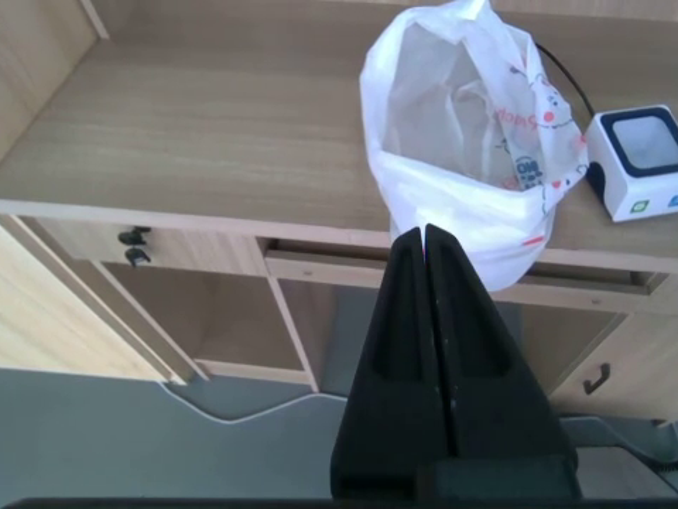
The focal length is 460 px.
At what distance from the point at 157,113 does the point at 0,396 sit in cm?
85.9

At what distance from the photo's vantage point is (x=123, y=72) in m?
0.631

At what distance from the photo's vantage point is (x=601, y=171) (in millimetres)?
454

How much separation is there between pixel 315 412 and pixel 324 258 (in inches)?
22.05

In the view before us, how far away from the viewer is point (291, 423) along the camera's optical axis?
0.986m

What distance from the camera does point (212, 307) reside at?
3.379ft

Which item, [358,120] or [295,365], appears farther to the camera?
[295,365]

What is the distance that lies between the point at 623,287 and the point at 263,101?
19.19 inches

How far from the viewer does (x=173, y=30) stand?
688mm

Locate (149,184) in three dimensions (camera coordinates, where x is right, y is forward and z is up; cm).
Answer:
(-20.3, 51.8, 7.5)

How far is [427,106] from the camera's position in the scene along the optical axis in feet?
1.758

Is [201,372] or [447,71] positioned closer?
[447,71]

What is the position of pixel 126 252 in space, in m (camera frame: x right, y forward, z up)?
(-0.240, 0.547, 0.002)

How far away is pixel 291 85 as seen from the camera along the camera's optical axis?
0.601 metres

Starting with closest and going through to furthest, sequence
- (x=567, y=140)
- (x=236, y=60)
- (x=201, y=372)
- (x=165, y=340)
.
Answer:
(x=567, y=140) < (x=236, y=60) < (x=165, y=340) < (x=201, y=372)

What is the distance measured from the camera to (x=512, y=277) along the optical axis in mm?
434

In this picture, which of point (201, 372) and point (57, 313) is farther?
point (201, 372)

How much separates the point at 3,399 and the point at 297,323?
2.474 ft

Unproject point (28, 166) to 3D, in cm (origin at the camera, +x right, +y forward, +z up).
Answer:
(-34.1, 53.9, 9.8)

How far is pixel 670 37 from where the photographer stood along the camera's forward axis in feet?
2.083

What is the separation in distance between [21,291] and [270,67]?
0.474 metres

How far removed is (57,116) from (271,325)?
1.852 ft

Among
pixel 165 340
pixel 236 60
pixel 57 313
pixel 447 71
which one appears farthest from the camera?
pixel 165 340
